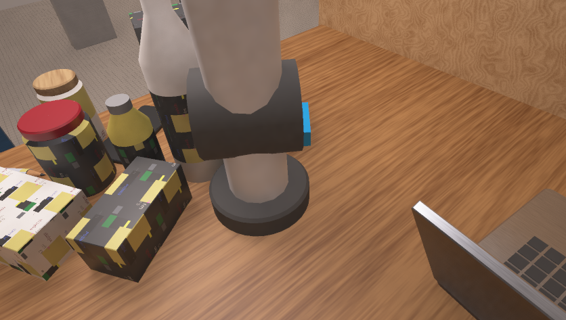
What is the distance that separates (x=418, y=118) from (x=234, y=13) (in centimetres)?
44.5

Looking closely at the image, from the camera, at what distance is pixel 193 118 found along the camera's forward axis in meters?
0.343

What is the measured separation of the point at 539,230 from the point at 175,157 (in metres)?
0.475

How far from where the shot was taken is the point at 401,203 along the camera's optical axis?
1.551ft

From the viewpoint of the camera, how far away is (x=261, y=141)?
14.25 inches

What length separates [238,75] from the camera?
0.306 meters

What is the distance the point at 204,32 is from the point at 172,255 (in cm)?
27.9

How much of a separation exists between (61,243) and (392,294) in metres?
0.392

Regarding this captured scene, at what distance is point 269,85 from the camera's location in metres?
0.331

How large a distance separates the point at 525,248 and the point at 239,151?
34.2 centimetres

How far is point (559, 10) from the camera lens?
0.525m

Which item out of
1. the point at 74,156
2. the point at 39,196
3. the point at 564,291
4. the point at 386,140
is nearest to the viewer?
the point at 564,291

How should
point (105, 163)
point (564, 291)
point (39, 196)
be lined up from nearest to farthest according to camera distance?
point (564, 291) → point (39, 196) → point (105, 163)

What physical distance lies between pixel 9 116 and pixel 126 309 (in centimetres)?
246.6

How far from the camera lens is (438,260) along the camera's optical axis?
0.288 m

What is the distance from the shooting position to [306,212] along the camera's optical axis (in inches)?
18.54

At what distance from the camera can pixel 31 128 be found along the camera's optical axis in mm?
436

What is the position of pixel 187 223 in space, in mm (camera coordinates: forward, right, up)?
(469, -127, -85)

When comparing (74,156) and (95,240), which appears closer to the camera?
(95,240)

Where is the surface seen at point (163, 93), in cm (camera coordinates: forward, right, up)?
(42.0, -14.3, 8.0)

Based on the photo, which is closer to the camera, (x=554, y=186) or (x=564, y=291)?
(x=564, y=291)

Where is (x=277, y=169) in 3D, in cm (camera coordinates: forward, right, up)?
(42.0, -0.7, -1.1)
